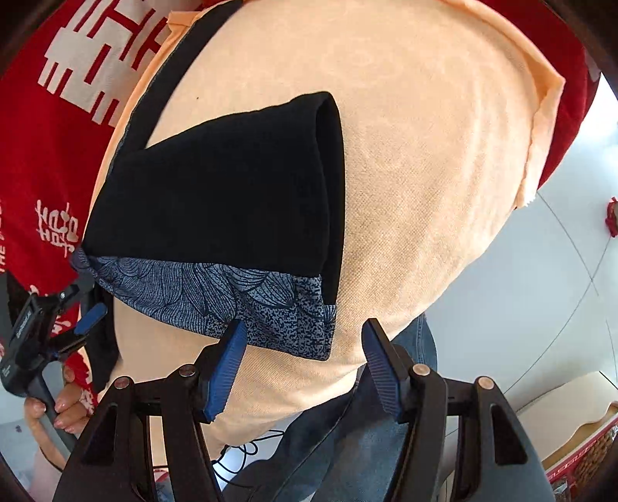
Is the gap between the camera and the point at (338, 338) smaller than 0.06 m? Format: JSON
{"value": false}

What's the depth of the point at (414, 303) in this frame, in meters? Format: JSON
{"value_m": 0.11}

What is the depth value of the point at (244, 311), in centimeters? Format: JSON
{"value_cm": 14}

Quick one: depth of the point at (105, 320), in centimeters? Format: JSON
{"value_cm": 28}

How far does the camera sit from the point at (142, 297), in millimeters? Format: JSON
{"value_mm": 172}

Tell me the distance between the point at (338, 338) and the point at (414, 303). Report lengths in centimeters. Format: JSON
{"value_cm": 4}

